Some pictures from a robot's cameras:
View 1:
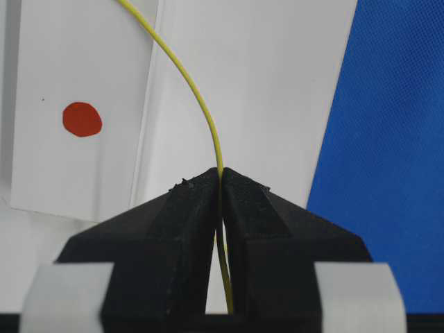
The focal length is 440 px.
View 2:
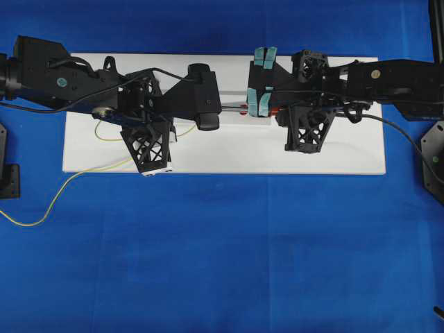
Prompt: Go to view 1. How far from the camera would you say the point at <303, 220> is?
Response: About 9.5 centimeters

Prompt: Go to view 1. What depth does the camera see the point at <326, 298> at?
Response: About 6.4 centimeters

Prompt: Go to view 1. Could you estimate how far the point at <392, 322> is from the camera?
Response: About 6.3 centimeters

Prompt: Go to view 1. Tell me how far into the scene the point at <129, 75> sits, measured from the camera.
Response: About 18.5 centimeters

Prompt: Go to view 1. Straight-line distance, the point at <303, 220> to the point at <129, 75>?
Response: About 11.7 centimeters

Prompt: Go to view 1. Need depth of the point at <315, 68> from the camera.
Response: About 20.4 centimeters

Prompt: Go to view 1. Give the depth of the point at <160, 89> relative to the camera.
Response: About 20.1 centimeters

